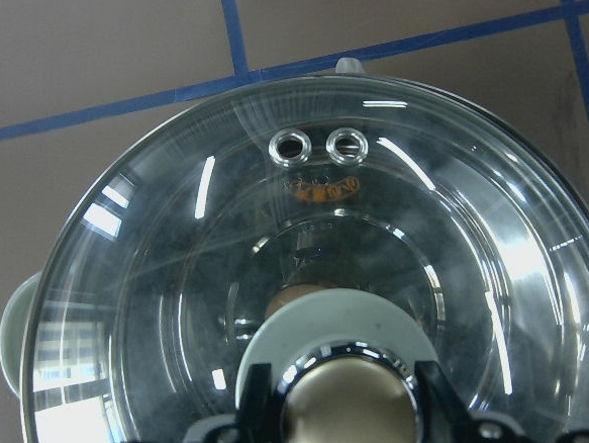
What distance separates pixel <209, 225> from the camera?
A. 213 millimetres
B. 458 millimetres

A.

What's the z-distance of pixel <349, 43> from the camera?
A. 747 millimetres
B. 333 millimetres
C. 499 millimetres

B.

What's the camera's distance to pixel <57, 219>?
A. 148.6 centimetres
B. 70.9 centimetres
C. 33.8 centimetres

C.

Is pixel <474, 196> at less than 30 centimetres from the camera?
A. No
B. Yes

B.

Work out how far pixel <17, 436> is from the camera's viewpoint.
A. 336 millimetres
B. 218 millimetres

A.

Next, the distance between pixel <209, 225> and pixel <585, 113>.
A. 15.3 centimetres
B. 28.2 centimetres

B.

